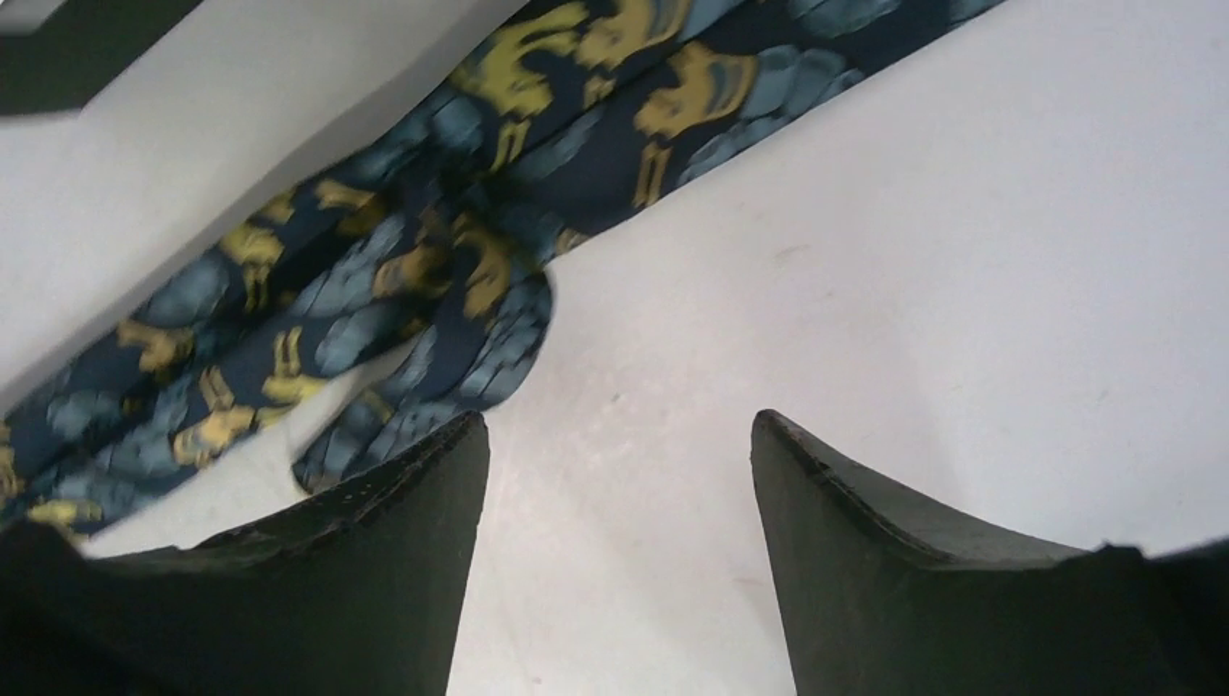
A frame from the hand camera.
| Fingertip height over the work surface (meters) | 0.075 |
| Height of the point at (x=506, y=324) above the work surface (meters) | 0.042 |
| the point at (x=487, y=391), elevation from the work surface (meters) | 0.042 |
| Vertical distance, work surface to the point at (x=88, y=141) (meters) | 0.000 |
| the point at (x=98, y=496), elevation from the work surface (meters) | 0.016 |
